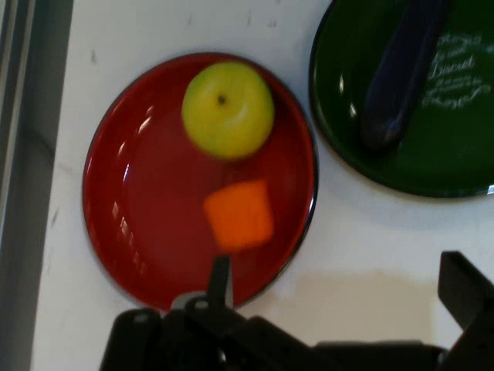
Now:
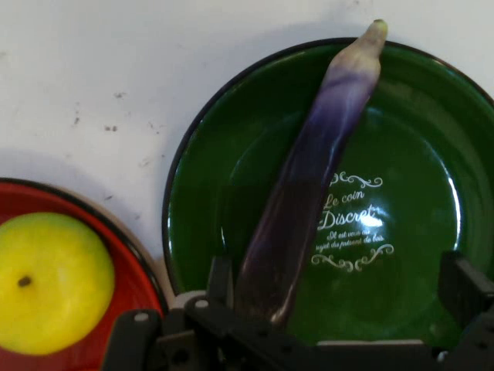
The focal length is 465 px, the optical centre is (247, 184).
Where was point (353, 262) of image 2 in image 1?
[457, 100]
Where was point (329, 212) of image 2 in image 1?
[437, 65]
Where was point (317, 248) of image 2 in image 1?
[427, 92]
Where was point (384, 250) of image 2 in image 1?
[481, 89]
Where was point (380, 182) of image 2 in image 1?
[478, 39]
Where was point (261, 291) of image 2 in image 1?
[381, 108]
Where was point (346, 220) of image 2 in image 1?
[451, 70]
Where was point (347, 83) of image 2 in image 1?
out of view
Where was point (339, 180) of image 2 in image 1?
[445, 41]
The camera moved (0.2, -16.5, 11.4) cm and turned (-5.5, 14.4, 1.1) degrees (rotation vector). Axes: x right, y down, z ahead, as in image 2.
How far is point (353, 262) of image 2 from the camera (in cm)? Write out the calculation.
Match in image 1: (457, 100)
Lens distortion: small
Corrected for the turn = (457, 100) rotated by (5.5, -14.4, -1.1) degrees = (329, 58)
Disparity in y = 58 - 262 = -204 px
Pixels from centre = 58 - 184 = -126 px
Depth = (focal length * move down - pixels from centre * move ahead) / disparity = (465 * (-16.5) - (-126) * 11.4) / (-204) = (-7672.5 - (-1436.4)) / (-204) = -6236.1 / (-204) = 30.6 cm
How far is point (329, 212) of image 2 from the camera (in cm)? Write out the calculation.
Match in image 1: (437, 65)
Lens distortion: small
Corrected for the turn = (437, 65) rotated by (5.5, -14.4, -1.1) degrees = (312, 23)
Disparity in y = 23 - 212 = -189 px
Pixels from centre = 23 - 184 = -161 px
Depth = (focal length * move down - pixels from centre * move ahead) / disparity = (465 * (-16.5) - (-161) * 11.4) / (-189) = (-7672.5 - (-1835.4)) / (-189) = -5837.1 / (-189) = 30.9 cm
